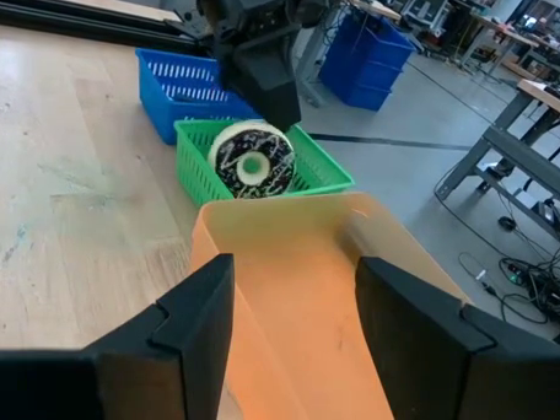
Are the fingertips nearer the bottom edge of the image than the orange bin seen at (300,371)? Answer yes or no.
No.
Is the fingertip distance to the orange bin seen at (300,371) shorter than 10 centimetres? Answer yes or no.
no
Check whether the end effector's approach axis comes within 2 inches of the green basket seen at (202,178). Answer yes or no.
no
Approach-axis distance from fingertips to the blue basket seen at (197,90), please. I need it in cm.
40.0 centimetres from the fingertips.
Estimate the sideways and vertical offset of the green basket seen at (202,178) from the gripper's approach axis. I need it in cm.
Move 5.7 centimetres left and 4.6 centimetres down.
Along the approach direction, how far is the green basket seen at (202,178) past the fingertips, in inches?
About 9.0 inches along the axis.
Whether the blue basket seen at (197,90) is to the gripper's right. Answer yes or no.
no
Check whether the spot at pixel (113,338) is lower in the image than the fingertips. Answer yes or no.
Yes.
